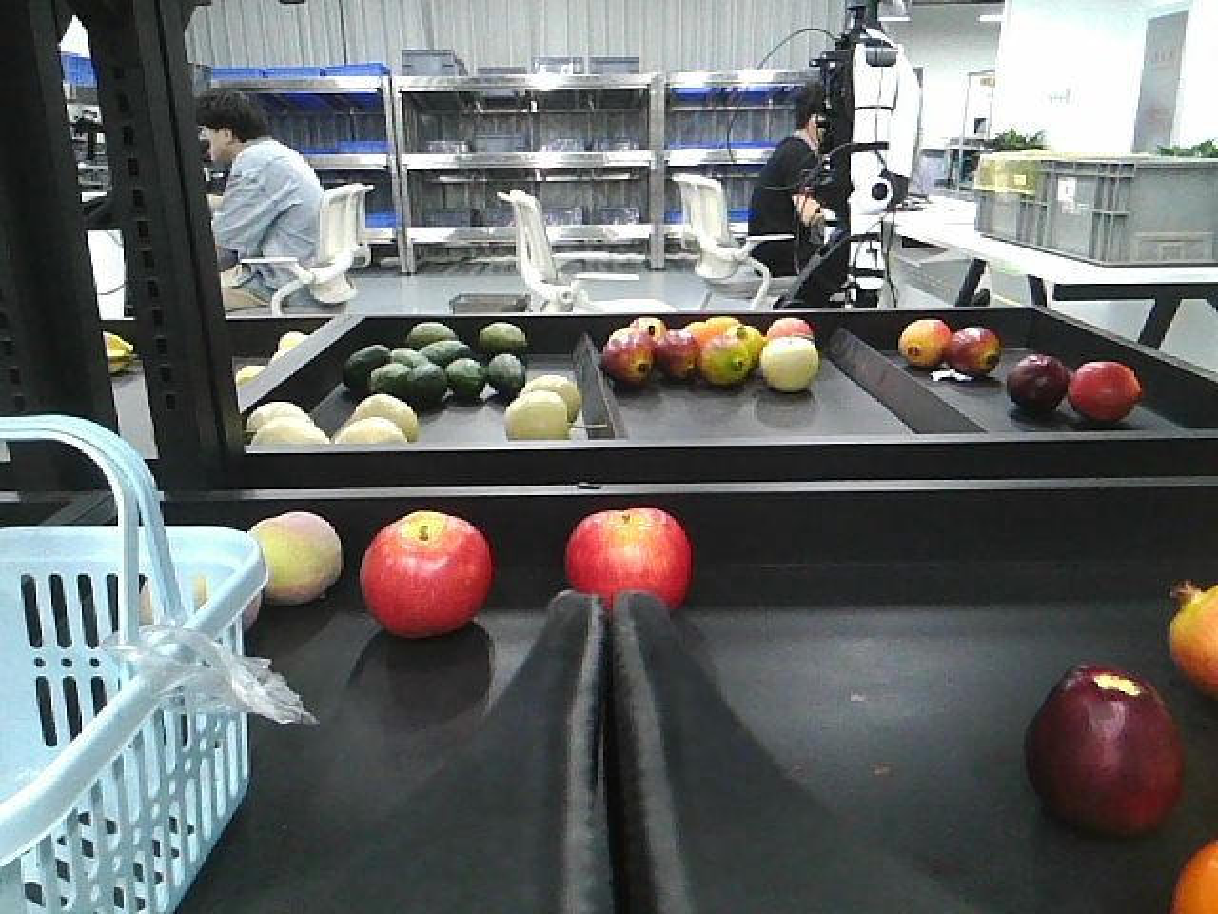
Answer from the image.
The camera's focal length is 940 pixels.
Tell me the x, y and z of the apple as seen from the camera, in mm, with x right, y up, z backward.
(252, -158, -483)
